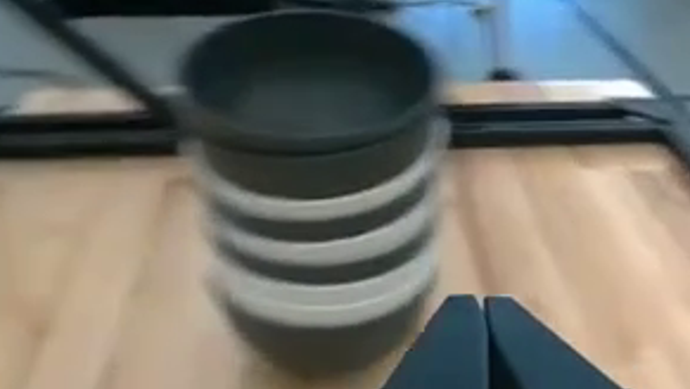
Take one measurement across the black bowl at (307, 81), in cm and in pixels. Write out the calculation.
Real size ≈ 14.5 cm
Opposite edges: (181, 83), (437, 83)
Size in pixels = 437 − 181 = 256 px
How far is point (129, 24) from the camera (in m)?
1.192
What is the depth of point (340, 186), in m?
0.401
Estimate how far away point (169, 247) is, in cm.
64.5
